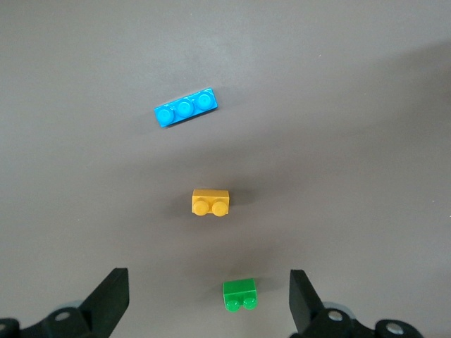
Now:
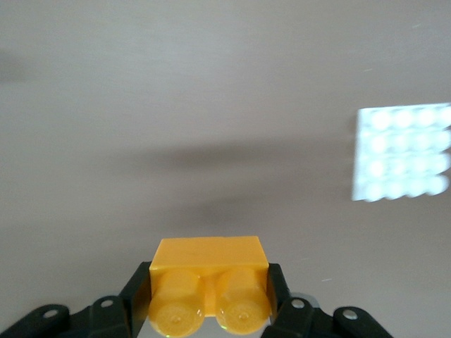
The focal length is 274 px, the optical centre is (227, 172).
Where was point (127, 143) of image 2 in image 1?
[308, 133]
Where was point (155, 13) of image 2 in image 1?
[324, 43]
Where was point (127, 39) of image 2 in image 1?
[308, 63]
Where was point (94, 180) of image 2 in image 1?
[288, 162]
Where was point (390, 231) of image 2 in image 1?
out of view
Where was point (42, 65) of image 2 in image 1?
[256, 91]
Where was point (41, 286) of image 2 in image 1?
[253, 241]
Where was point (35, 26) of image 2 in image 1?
[252, 67]
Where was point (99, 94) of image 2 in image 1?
[290, 103]
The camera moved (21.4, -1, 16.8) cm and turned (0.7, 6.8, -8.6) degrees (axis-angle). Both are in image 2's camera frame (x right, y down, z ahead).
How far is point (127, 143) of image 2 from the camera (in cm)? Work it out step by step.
Same point in image 1: (308, 133)
Lens distortion: small
Without the rotation = (308, 133) rotated by (-0.7, -6.8, 8.6) degrees = (278, 147)
Parallax in x = 278 - 127 = 151 px
Pixels from centre = 278 - 227 = 51 px
Depth = (focal length × move right - pixels from centre × move ahead) / parallax = (274 × 21.4 - 51 × 16.8) / 151 = (5863.6 - 856.8) / 151 = 5006.8 / 151 = 33.2 cm
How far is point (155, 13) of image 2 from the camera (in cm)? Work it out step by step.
Same point in image 1: (324, 43)
Lens distortion: small
Without the rotation = (324, 43) rotated by (-0.7, -6.8, 8.6) degrees = (305, 65)
Parallax in x = 305 - 155 = 150 px
Pixels from centre = 305 - 227 = 78 px
Depth = (focal length × move right - pixels from centre × move ahead) / parallax = (274 × 21.4 - 78 × 16.8) / 150 = (5863.6 - 1310.4) / 150 = 4553.2 / 150 = 30.4 cm
